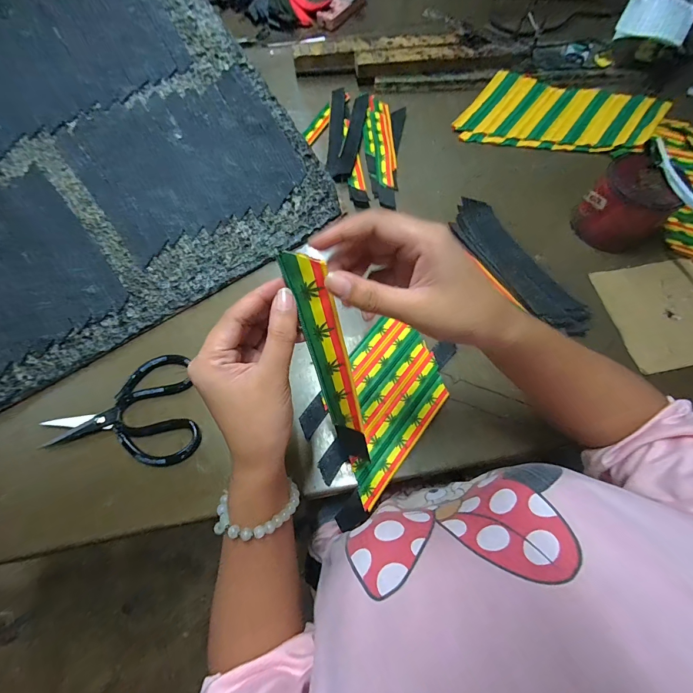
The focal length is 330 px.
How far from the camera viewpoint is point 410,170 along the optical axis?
1.845 feet

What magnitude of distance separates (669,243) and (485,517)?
0.545 meters

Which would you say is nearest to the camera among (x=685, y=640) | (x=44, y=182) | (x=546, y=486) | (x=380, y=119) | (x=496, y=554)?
(x=685, y=640)

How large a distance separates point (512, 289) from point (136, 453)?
526mm

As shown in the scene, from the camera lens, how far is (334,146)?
570 millimetres

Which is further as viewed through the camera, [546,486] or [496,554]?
[546,486]

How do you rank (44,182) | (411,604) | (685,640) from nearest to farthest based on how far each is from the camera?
(685,640)
(411,604)
(44,182)

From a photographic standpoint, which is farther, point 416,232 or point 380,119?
point 380,119

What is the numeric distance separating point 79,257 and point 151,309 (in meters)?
0.112

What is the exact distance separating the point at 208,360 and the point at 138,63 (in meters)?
0.567

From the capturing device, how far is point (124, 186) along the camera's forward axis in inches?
18.30

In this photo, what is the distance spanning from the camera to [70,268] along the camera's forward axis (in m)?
0.436

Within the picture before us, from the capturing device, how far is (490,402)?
414 mm

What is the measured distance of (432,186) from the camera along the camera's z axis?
0.543 m

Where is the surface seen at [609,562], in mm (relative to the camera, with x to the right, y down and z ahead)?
(148, 122, 187)

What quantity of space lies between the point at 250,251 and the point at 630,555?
496 millimetres

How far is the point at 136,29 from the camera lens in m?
0.502

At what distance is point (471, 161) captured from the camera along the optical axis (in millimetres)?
562

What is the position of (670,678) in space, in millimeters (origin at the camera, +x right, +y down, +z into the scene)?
(135, 138, 138)

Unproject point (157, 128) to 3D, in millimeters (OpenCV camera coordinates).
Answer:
(-277, -319, 484)

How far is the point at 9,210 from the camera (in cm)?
43.0

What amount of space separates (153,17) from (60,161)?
27.8 cm

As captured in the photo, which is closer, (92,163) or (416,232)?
(416,232)
